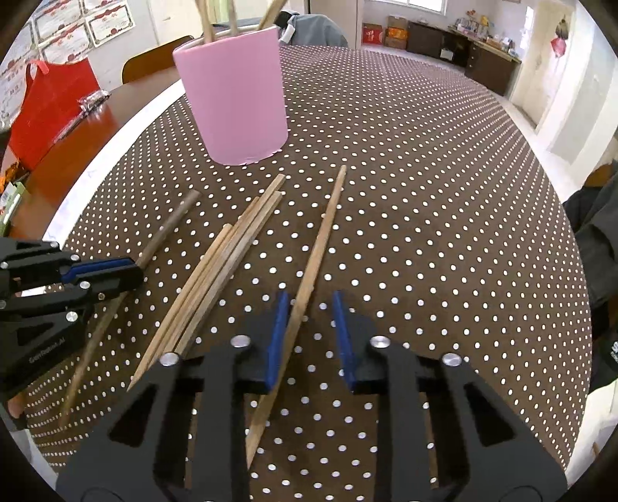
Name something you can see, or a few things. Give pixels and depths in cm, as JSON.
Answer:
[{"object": "counter", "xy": [425, 193], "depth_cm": 17.8}]

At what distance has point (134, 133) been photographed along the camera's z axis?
0.255 metres

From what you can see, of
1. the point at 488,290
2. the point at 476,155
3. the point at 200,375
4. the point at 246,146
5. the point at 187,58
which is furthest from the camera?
the point at 476,155

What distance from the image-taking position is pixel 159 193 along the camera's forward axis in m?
0.186

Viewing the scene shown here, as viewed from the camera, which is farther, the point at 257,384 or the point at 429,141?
the point at 429,141

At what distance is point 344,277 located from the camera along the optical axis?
0.469 feet

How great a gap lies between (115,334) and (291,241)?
0.148m

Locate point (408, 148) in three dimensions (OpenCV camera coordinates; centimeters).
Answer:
(9.7, -8.9, 20.8)

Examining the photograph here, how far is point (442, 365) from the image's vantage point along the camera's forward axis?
0.064 m

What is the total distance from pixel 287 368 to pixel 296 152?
170 millimetres

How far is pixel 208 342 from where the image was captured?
0.122 metres

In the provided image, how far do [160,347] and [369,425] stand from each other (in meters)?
0.128

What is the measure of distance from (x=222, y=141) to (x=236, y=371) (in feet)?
0.562

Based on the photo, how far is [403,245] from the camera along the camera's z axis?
153 millimetres

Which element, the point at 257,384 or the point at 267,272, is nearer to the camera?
the point at 257,384

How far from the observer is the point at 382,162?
7.71 inches

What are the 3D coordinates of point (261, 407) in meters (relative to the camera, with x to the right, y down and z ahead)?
(-0.025, 0.088, 0.101)

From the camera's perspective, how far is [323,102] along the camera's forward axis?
0.256 m
